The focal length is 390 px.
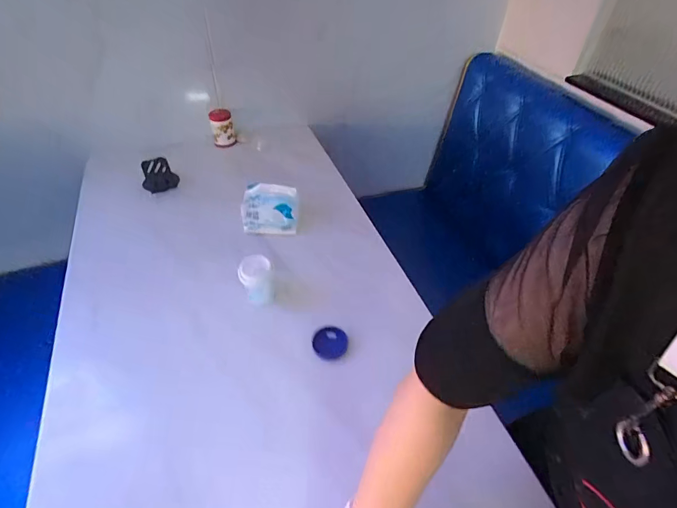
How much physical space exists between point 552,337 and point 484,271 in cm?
90.5

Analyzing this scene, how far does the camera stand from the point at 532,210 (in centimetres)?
106.6

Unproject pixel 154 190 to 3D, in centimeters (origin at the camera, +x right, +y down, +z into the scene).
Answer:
(-42.2, -14.6, 88.7)

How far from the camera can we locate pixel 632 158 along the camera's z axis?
0.23m

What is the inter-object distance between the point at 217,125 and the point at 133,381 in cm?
65.7

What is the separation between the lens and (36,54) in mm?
1001

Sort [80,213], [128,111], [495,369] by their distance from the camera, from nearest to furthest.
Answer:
[495,369]
[80,213]
[128,111]

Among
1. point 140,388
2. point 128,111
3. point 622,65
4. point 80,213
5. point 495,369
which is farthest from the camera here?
point 128,111

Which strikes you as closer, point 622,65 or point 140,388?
point 140,388

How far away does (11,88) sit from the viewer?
108.2cm

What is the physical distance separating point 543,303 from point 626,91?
42.13 inches

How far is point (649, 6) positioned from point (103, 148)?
1.55m

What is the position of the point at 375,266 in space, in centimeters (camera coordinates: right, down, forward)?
(7.3, 2.5, 75.9)

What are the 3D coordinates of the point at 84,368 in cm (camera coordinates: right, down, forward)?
(-38.4, 17.3, 58.5)

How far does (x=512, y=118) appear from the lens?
103.9 centimetres

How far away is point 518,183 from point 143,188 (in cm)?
95.6

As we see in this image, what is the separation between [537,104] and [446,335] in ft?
2.93

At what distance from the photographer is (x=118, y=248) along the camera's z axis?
2.542 feet

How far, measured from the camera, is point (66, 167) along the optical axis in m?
1.29

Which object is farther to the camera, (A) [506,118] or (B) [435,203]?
(B) [435,203]

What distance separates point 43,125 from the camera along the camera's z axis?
1.17 meters

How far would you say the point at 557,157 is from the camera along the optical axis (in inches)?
39.31

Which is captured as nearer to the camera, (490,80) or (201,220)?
(201,220)
